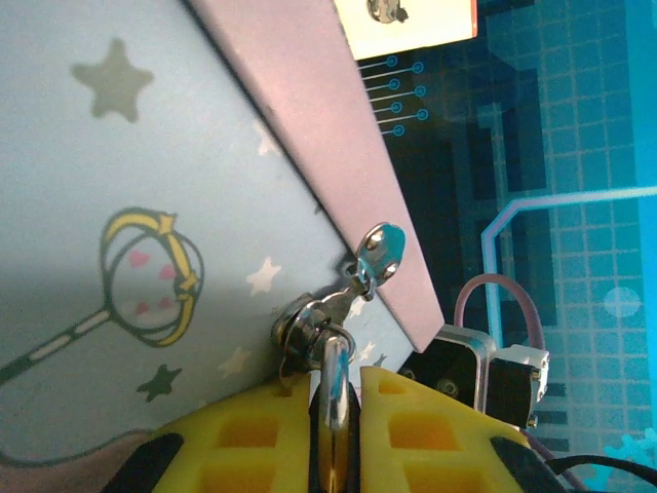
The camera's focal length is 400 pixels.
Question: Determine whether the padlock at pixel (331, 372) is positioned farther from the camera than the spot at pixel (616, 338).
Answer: No.

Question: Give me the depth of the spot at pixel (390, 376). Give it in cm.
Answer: The depth is 8.4 centimeters.

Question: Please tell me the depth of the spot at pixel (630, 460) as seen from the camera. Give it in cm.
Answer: Maybe 57.0 centimeters.

